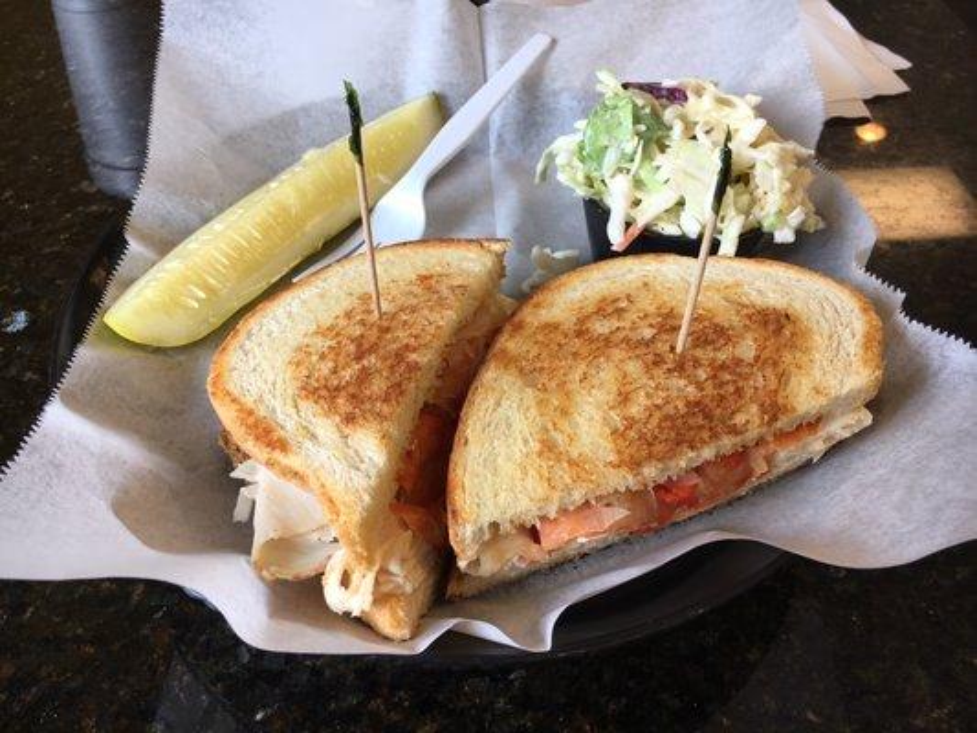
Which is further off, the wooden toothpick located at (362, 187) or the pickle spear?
the pickle spear

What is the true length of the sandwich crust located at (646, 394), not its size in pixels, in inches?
approx. 5.3 inches

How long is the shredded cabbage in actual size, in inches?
approx. 3.5 inches

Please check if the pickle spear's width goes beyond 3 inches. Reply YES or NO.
NO

